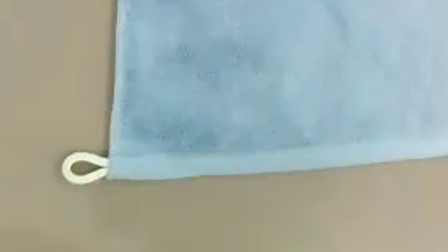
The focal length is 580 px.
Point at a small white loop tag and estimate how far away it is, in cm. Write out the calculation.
Pixel: (81, 158)
Opposite edges: (61, 167), (106, 167)
Size in the image = 106 - 61 = 45 px
True size ≈ 3.1 cm
Depth = focal length * true size / size in the image = 580 * 3.1 / 45 = 40.0 cm
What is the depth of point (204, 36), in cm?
39.0
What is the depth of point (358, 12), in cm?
42.1
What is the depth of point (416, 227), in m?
0.52
